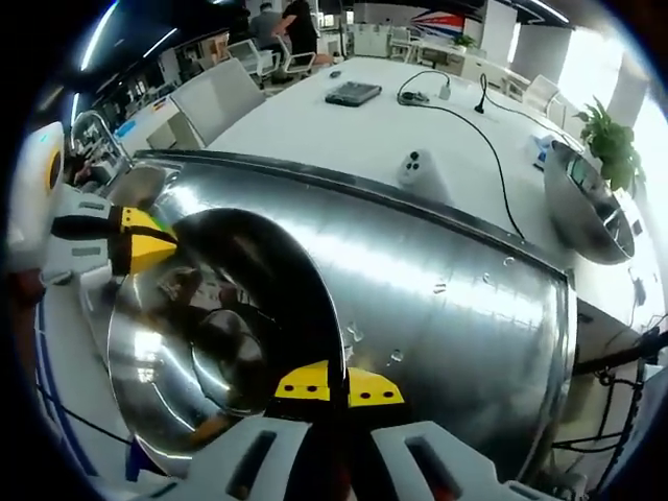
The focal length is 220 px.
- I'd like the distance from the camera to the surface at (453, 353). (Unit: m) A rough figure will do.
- 0.17 meters
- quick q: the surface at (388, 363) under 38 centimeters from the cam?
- Yes
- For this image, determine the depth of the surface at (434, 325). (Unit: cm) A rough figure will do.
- 19 centimeters
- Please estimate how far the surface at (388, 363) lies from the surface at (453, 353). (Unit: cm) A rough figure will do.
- 6 centimeters
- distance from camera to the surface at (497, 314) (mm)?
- 185 millimeters
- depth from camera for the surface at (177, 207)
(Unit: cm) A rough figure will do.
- 28 centimeters
